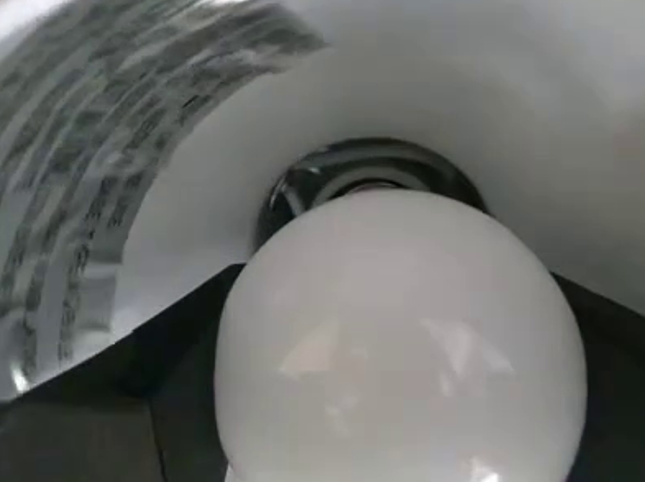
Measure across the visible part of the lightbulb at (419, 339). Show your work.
Physical size ≈ 5.0 cm
Opposite edges: (219, 339), (580, 339)
Apparent size = 580 − 219 = 361 px
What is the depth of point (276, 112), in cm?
10.3
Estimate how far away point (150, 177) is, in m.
0.101
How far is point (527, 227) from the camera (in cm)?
11.7
